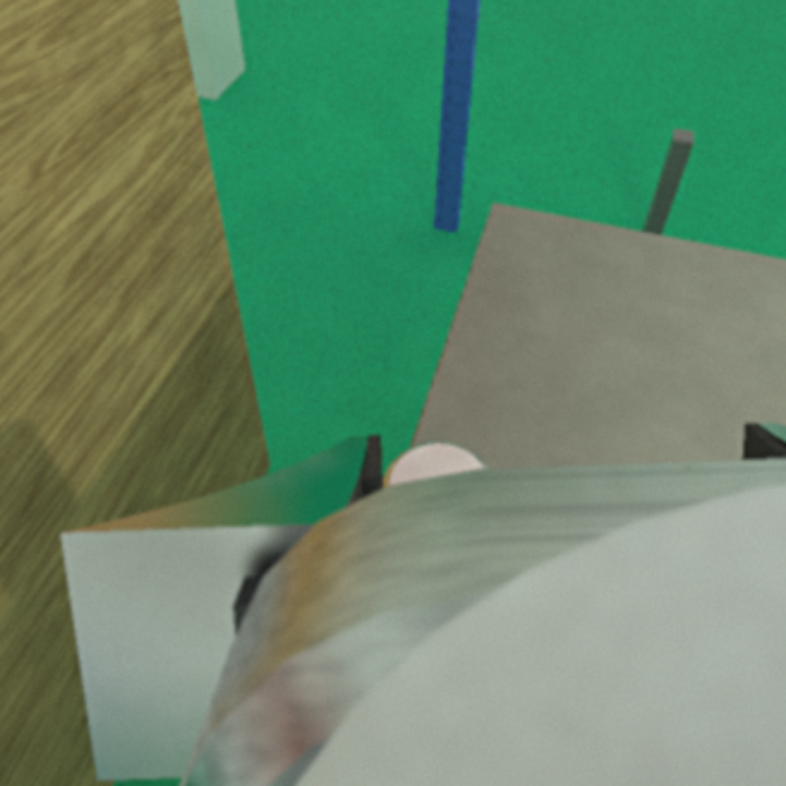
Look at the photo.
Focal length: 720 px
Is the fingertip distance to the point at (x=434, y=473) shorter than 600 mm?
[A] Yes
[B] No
[A] Yes
